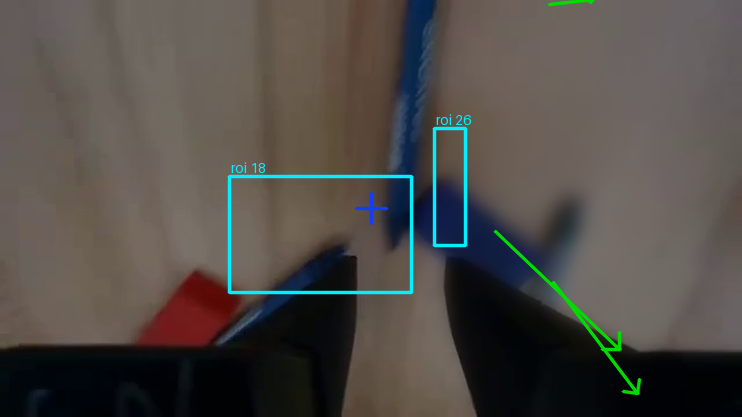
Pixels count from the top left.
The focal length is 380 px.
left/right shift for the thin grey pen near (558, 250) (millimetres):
right 58
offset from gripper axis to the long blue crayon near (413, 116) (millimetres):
right 1, then up 44
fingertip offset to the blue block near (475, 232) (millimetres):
right 24, then up 6, then forward 20
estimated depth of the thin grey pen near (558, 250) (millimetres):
138
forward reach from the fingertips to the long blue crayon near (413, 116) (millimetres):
16
